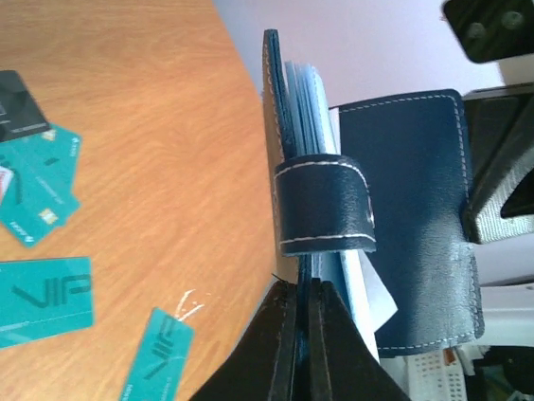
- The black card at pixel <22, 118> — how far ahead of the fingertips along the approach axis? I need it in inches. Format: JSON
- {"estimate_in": 7.9}
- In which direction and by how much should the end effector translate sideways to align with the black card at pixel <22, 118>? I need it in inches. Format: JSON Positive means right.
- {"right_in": -8.7}
